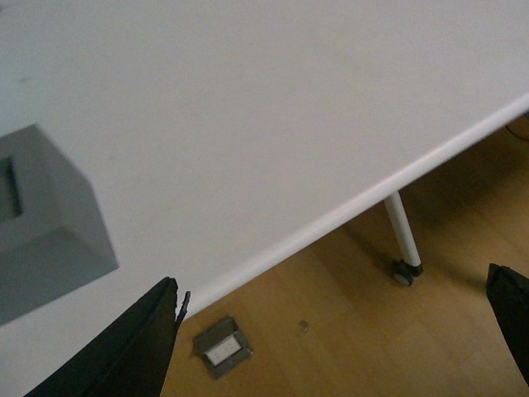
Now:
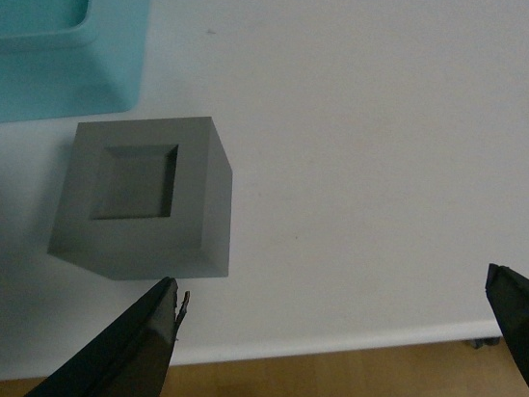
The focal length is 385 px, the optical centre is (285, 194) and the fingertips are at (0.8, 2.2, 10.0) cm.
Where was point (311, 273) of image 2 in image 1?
[196, 230]
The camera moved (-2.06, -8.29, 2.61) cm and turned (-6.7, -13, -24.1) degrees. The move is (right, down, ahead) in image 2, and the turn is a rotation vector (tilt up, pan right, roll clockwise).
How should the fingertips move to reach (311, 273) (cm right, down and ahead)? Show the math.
Match in image 1: (196, 230)
Lens distortion: small
Without the rotation = (196, 230) rotated by (6.7, 13, 24.1) degrees = (285, 165)
Disparity in y = 165 - 273 = -108 px
Pixels from centre = 165 - 194 = -29 px
Depth = (focal length * move down - pixels from centre * move ahead) / disparity = (385 * (-8.29) - (-29) * 2.61) / (-108) = (-3191.65 - (-75.69)) / (-108) = -3115.96 / (-108) = 28.9 cm
Right of the camera = (x - centre x) * depth / focal length = (311 - 285) * 28.9 / 385 = 2.0 cm
Down from the camera = (y - centre y) * depth / focal length = (273 - 194) * 28.9 / 385 = 5.9 cm
From the fingertips = (right, down, depth) - fingertips = (2.0, 5.9, 28.9) - (0.8, 2.2, 10.0) = (1.2, 3.7, 18.9) cm
If I closed now, would that point be between the fingertips? no
